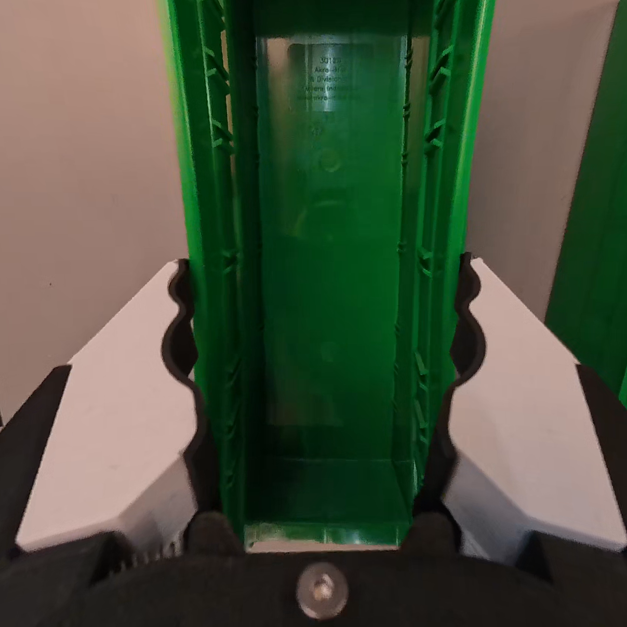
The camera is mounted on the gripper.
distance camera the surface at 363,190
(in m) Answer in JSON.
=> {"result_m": 0.205}
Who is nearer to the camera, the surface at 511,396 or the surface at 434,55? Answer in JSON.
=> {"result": "surface at 511,396"}
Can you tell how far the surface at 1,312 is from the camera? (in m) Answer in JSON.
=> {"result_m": 0.311}
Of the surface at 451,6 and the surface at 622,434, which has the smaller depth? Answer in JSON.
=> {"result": "surface at 622,434"}
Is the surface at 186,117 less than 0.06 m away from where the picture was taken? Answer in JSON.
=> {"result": false}
